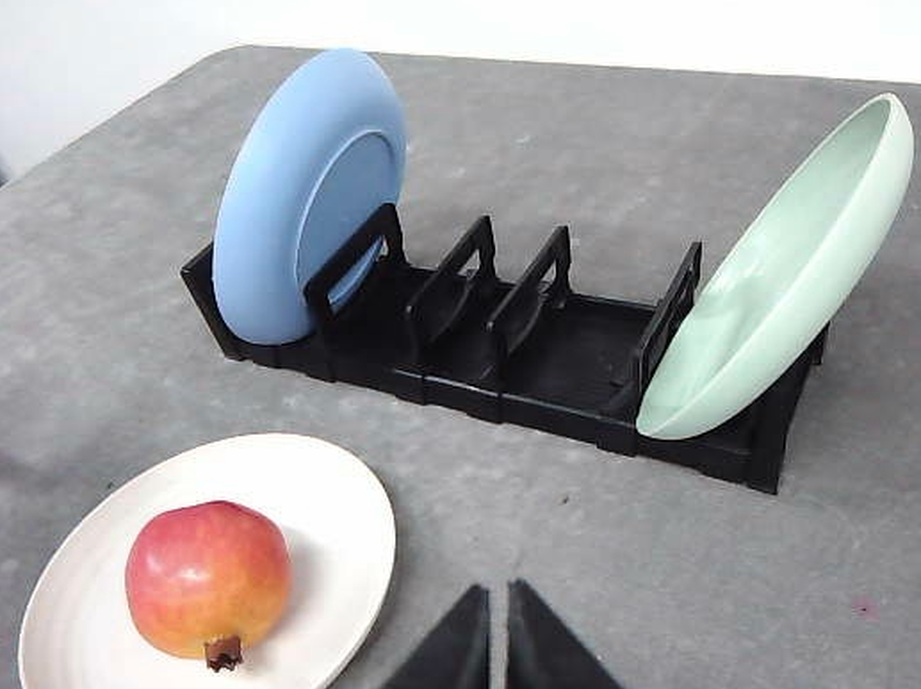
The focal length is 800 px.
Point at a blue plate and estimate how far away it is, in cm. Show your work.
Pixel: (321, 161)
Opposite edges: (223, 316), (383, 74)
Apparent size = sqrt((383 - 223)**2 + (316 - 74)**2) = 290 px
Real size ~ 18.2 cm
Distance from the camera = focal length * real size / apparent size = 800 * 18.2 / 290 = 50.2 cm
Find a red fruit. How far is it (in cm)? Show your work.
Pixel: (209, 563)
Opposite edges: (130, 552), (284, 607)
Apparent size = sqrt((284 - 130)**2 + (607 - 552)**2) = 164 px
Real size ~ 7.9 cm
Distance from the camera = focal length * real size / apparent size = 800 * 7.9 / 164 = 38.5 cm
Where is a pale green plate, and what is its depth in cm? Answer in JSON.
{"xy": [798, 296], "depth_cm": 32.2}
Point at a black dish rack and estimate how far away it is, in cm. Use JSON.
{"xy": [535, 353], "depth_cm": 53.5}
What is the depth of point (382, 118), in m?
0.51
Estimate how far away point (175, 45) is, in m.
1.12
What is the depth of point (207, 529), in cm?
39.3
